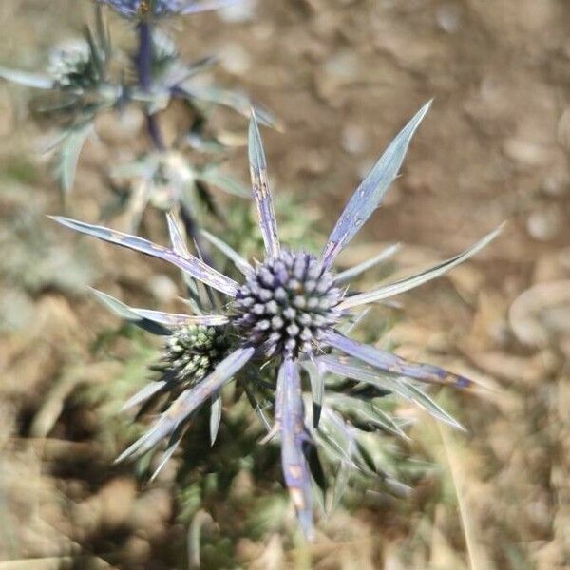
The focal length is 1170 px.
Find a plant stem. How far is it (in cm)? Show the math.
Location: (147, 78)
Endpoints: (141, 20), (158, 149)
Apparent span = √((158 - 141)² + (149 - 20)²) = 130 px
Physical span ≈ 2.3 cm
Depth = focal length · physical span / apparent span = 1170 · 2.3 / 130 = 20.7 cm
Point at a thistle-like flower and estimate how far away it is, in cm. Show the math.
Location: (292, 320)
Endpoints: (166, 453), (428, 104)
Apparent span = √((428 - 166)² + (453 - 104)²) = 436 px
Physical span ≈ 6.2 cm
Depth = focal length · physical span / apparent span = 1170 · 6.2 / 436 = 16.6 cm
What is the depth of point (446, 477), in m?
0.240
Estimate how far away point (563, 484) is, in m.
0.249
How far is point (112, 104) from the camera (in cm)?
20.6
